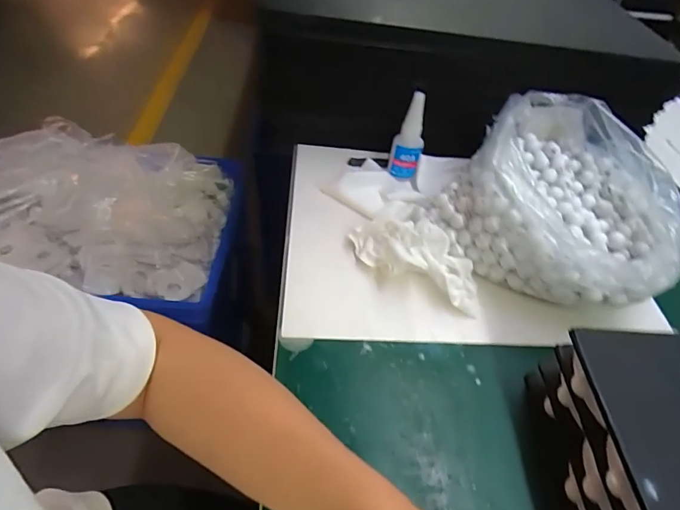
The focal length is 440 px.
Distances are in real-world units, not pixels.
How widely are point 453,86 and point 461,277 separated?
24.1 centimetres

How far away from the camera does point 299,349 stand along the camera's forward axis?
368 mm

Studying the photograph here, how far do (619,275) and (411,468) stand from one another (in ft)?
0.73

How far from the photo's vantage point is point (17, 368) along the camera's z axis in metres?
0.23

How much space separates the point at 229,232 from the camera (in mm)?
1010

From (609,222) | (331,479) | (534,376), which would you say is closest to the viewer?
(331,479)

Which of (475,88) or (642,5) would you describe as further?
(642,5)

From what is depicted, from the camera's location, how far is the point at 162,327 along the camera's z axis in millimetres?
318

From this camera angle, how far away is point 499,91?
0.51 m

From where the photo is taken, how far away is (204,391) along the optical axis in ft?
0.95

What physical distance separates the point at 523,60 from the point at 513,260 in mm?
237

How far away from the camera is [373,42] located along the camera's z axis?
1.518 ft

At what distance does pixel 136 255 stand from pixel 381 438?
60.0 cm

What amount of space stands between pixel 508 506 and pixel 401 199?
1.012 feet

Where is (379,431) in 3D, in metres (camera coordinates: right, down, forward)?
(0.030, 0.131, 0.328)

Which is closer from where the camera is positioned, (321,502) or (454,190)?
(321,502)

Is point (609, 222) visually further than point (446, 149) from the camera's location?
No

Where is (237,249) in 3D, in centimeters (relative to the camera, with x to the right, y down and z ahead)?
(-23.2, -1.4, 100.8)

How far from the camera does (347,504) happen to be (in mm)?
240

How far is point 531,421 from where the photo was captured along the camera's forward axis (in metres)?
0.34

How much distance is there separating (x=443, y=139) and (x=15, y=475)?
516 mm

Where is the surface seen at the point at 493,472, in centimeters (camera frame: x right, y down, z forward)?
(11.2, 15.7, 31.7)

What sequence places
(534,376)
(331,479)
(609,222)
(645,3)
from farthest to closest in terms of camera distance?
(645,3) > (609,222) > (534,376) > (331,479)
